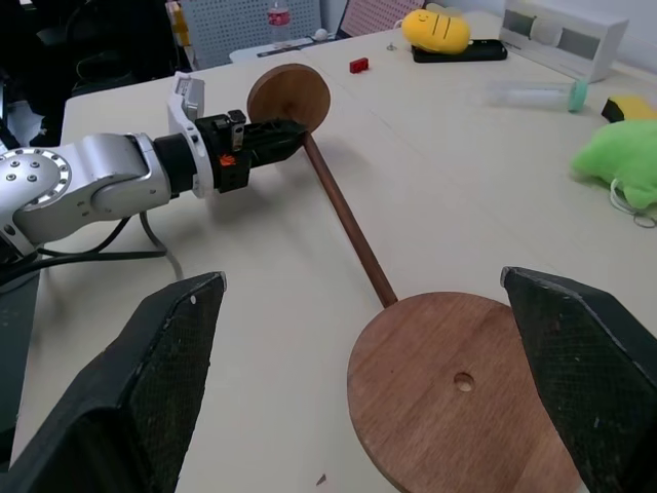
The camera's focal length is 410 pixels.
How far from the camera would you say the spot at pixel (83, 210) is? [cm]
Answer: 30.1 centimetres
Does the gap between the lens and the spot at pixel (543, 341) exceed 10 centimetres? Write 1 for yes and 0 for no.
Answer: 0
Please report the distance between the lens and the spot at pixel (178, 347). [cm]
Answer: 7.2 centimetres
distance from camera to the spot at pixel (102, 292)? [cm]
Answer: 32.8 centimetres
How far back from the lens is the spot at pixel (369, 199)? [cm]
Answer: 39.7 centimetres
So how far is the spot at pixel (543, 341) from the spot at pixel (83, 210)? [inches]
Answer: 12.5 inches
